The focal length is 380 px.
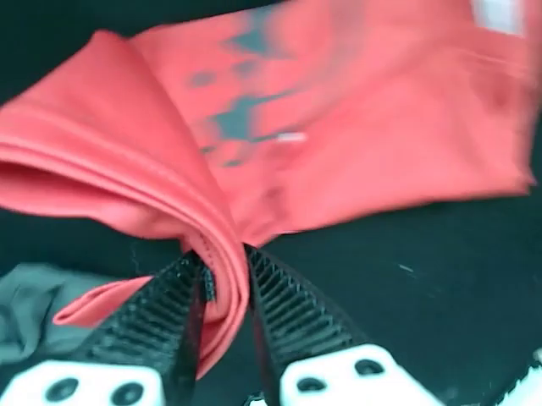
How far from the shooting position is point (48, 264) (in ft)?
0.876

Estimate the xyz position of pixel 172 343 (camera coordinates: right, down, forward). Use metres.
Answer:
(-0.022, 0.033, 0.086)

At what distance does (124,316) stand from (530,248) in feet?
0.828

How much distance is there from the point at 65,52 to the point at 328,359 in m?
0.250

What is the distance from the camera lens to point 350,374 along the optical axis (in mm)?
75

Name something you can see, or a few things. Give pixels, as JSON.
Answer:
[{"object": "red shirt", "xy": [356, 127]}]

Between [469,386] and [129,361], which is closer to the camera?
[129,361]

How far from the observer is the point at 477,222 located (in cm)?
24.4

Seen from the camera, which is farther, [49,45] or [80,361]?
[49,45]

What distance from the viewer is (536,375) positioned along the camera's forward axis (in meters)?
0.257

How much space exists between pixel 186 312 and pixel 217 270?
24 mm

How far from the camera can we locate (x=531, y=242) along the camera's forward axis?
243mm

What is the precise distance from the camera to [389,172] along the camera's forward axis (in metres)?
0.221

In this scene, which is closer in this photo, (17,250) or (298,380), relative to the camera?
(298,380)

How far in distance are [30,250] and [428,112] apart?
27.6 cm

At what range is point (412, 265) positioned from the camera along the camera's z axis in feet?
0.826

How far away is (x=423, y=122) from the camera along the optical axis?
21.9 centimetres

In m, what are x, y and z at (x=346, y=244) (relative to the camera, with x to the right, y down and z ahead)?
(0.050, 0.031, 0.251)
